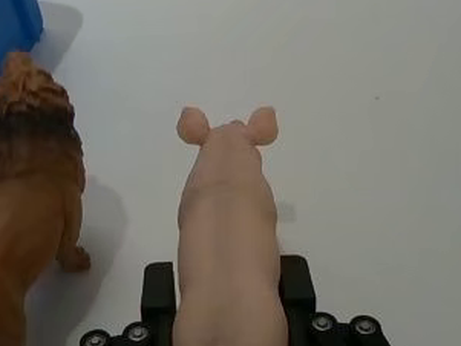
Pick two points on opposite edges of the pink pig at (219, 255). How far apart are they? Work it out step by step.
Actual size ≈ 2.7 cm
Opposite edges: (178, 255), (279, 255)
Apparent size = 279 - 178 = 101 px
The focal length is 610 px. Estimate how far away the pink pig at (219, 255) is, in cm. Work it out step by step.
Depth = focal length × actual size / apparent size = 610 × 2.7 / 101 = 16.3 cm
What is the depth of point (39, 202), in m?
0.171
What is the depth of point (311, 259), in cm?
20.8
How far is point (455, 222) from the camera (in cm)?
21.5
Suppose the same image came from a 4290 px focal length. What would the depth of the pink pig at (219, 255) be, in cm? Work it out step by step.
Depth = focal length × actual size / apparent size = 4290 × 2.7 / 101 = 114.7 cm
